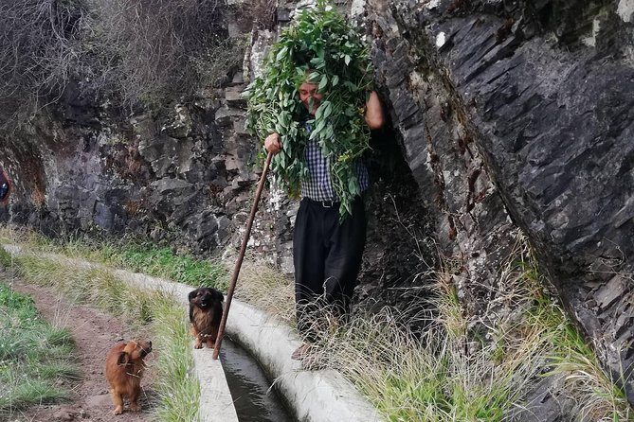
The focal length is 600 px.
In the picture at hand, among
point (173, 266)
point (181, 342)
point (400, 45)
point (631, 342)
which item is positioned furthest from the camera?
point (173, 266)

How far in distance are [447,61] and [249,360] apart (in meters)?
3.44

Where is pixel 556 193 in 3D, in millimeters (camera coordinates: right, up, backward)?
(1128, 82, -2836)

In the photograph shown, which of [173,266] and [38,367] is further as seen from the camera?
[173,266]

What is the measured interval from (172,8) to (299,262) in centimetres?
646

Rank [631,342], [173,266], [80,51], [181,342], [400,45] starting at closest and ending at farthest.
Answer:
[631,342] < [400,45] < [181,342] < [173,266] < [80,51]

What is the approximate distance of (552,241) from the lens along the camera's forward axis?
9.30ft

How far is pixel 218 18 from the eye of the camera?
9.61 meters

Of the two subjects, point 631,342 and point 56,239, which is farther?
point 56,239

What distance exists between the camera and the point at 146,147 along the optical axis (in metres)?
10.5

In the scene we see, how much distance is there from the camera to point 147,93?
1005 cm

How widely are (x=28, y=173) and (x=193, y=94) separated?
18.1 ft

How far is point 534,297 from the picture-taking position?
3.28 m

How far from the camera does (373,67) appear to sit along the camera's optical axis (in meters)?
4.36

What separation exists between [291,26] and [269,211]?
357 centimetres

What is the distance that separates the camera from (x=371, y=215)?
208 inches

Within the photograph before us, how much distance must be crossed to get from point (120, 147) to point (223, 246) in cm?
315

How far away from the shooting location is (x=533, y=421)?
2807 mm

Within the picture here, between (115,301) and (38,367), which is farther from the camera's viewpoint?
(115,301)

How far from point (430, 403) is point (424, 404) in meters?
0.03

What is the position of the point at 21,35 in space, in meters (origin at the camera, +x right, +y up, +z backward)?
(-5.32, 3.16, -10.84)

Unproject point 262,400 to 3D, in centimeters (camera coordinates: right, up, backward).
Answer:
(-41, -143, -454)

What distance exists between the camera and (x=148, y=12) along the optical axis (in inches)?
375
